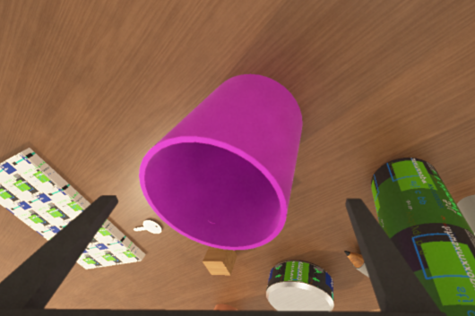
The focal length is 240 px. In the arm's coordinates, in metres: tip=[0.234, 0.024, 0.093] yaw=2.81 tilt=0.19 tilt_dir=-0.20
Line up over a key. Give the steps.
Key: pixel (151, 226)
Going straight down, the gripper lands at: (275, 102)
Error right in the image ≈ -0.165 m
Error up in the image ≈ -0.192 m
Image right, in the arm's axes = (cos(yaw), sin(yaw)) = (cos(2.81), sin(2.81)) = (-0.946, 0.326)
Image up, in the arm's axes = (-sin(yaw), cos(yaw)) = (-0.326, -0.946)
Move = error right × image right + error up × image up = -0.165 × (-0.946, 0.326) + (-0.192) × (-0.326, -0.946) = (0.219, 0.128) m
New position = tip + move = (0.234, 0.024) + (0.219, 0.128) = (0.453, 0.152) m
Length of the move = √(0.219² + 0.128²) = 0.254 m
Lined up before the move (within 0.02 m)? 0.254 ≥ 0.02, so no
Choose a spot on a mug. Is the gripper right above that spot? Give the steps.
Mug: pixel (219, 177)
Going straight down, the gripper lands at: (275, 102)
Error right in the image ≈ -0.040 m
Error up in the image ≈ -0.054 m
Image right, in the arm's axes = (cos(yaw), sin(yaw)) = (cos(2.81), sin(2.81)) = (-0.946, 0.326)
Image up, in the arm's axes = (-sin(yaw), cos(yaw)) = (-0.326, -0.946)
Move = error right × image right + error up × image up = -0.040 × (-0.946, 0.326) + (-0.054) × (-0.326, -0.946) = (0.055, 0.038) m
New position = tip + move = (0.234, 0.024) + (0.055, 0.038) = (0.289, 0.062) m
Length of the move = √(0.055² + 0.038²) = 0.067 m
Lined up (within 0.02 m)? 0.067 ≥ 0.02, so no
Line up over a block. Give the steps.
Block: pixel (220, 260)
Going straight down, the gripper lands at: (275, 102)
Error right in the image ≈ -0.061 m
Error up in the image ≈ -0.201 m
Image right, in the arm's axes = (cos(yaw), sin(yaw)) = (cos(2.81), sin(2.81)) = (-0.946, 0.326)
Image up, in the arm's axes = (-sin(yaw), cos(yaw)) = (-0.326, -0.946)
Move = error right × image right + error up × image up = -0.061 × (-0.946, 0.326) + (-0.201) × (-0.326, -0.946) = (0.123, 0.170) m
New position = tip + move = (0.234, 0.024) + (0.123, 0.170) = (0.357, 0.194) m
Length of the move = √(0.123² + 0.170²) = 0.210 m
Lined up before the move (within 0.02 m)? 0.210 ≥ 0.02, so no
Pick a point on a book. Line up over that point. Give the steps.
Book: pixel (54, 207)
Going straight down, the gripper lands at: (275, 102)
Error right in the image ≈ -0.299 m
Error up in the image ≈ -0.175 m
Image right, in the arm's axes = (cos(yaw), sin(yaw)) = (cos(2.81), sin(2.81)) = (-0.946, 0.326)
Image up, in the arm's axes = (-sin(yaw), cos(yaw)) = (-0.326, -0.946)
Move = error right × image right + error up × image up = -0.299 × (-0.946, 0.326) + (-0.175) × (-0.326, -0.946) = (0.340, 0.068) m
New position = tip + move = (0.234, 0.024) + (0.340, 0.068) = (0.574, 0.092) m
Length of the move = √(0.340² + 0.068²) = 0.347 m
Lined up before the move (within 0.02 m)? 0.347 ≥ 0.02, so no
